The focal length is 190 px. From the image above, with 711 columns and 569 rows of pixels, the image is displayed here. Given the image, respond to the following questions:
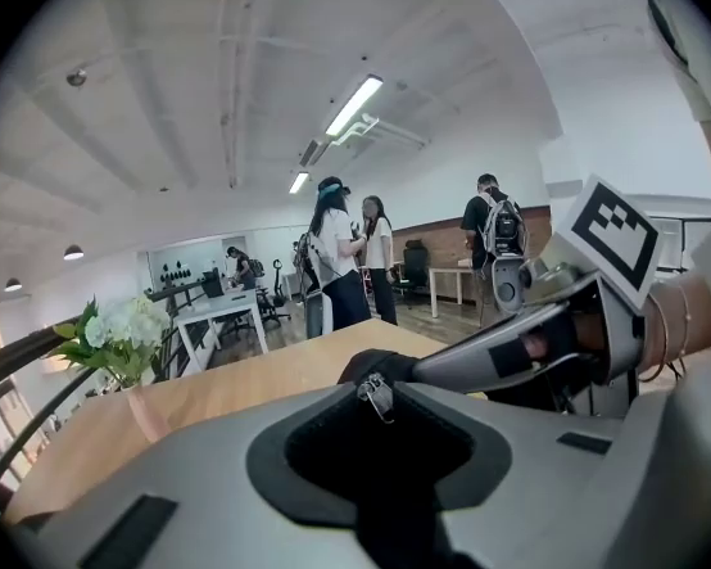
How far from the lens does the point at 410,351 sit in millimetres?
489

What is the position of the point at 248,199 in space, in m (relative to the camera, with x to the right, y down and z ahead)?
(-2.943, -2.310, 4.773)

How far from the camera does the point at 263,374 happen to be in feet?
1.547

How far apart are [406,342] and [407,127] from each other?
11.594 ft

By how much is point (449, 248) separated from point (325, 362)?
117.43 inches

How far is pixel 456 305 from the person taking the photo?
3.010m

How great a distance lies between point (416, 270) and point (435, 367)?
3467 mm

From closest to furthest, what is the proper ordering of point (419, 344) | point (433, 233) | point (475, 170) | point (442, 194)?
point (419, 344) → point (475, 170) → point (442, 194) → point (433, 233)

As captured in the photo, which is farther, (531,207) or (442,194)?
(442,194)

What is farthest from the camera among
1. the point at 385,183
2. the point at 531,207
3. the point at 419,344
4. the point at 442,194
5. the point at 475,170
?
the point at 385,183

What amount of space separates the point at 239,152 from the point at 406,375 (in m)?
4.728

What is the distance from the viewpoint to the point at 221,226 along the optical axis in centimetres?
455.3

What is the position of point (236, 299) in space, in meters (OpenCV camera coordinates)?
(-1.315, 0.163, 1.985)

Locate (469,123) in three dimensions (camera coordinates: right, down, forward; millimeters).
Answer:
(1540, -2288, 2004)

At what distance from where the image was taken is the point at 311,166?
3471 millimetres

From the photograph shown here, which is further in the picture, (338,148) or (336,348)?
(338,148)

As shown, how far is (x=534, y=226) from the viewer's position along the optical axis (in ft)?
5.748

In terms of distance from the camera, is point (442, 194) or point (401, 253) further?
point (401, 253)

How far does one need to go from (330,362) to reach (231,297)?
2.306 meters

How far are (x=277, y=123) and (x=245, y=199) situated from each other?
2691mm

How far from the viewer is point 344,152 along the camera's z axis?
3541 mm

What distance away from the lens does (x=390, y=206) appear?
3667mm

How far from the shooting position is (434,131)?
8.076 ft
